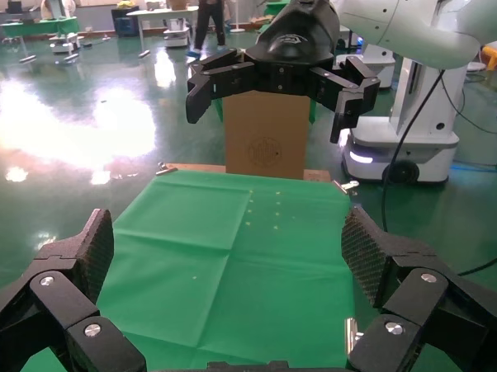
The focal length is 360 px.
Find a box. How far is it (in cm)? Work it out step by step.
Position in the image: (265, 118)
Opposite edges: (224, 130), (306, 137)
Size in pixels = √((306 − 224)² + (137 − 130)²) = 82 px
True size ≈ 38.7 cm
Depth = focal length × true size / size in pixels = 360 × 38.7 / 82 = 169.9 cm
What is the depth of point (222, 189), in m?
1.050
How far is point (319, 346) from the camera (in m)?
0.623
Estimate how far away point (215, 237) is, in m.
0.865
